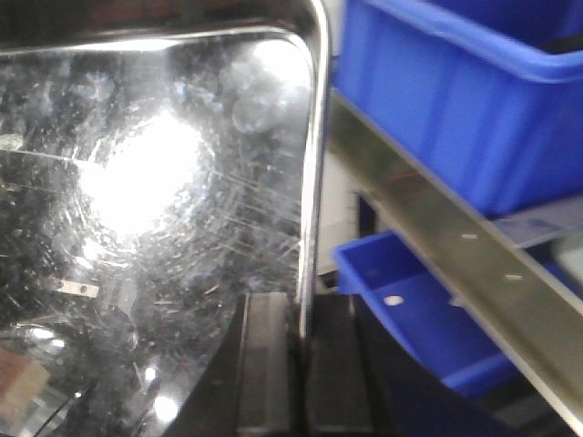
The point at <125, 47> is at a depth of 17.8 cm.
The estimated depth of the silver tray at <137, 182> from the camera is 16.9 cm.
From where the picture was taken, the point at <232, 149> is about 16.3 cm away.
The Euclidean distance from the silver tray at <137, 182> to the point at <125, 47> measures 5.5 cm.
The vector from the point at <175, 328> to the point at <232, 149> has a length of 7.0 cm.
